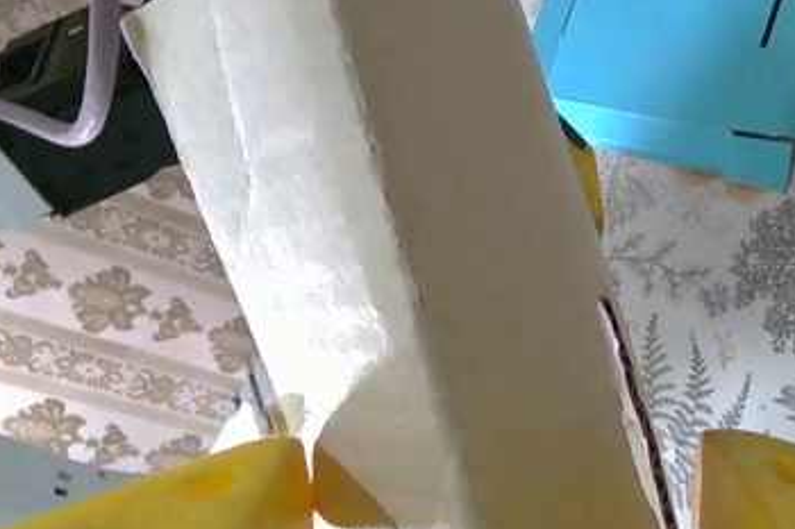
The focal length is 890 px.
I'd like to know the vertical offset, gripper frame, from my fingers' line to the box located at <441, 275>.
(A) 0.025 meters down
(B) 0.025 meters up
(B) 0.025 meters up

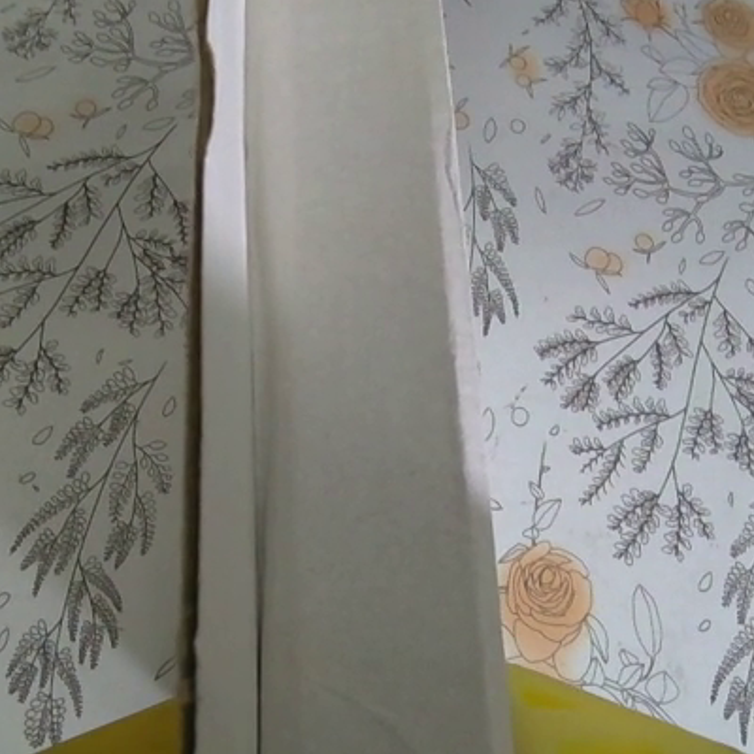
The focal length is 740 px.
I'd like to know the vertical offset, gripper frame, from my fingers' line to the box located at <345, 362>.
(A) 0.045 meters up
(B) 0.045 meters down
(A) 0.045 meters up

